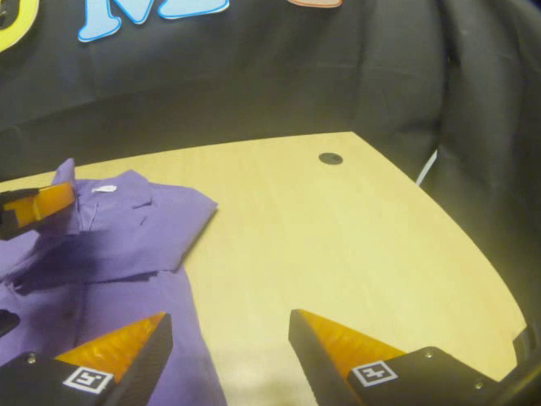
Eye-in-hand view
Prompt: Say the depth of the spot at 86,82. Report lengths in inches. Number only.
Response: 17.1

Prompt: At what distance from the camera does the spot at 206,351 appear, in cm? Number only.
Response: 22.7

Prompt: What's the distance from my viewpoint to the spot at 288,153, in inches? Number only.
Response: 23.8

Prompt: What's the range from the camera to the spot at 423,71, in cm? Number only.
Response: 54.1

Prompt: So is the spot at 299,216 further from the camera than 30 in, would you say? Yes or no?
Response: no

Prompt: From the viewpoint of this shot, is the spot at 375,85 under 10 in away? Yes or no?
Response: no

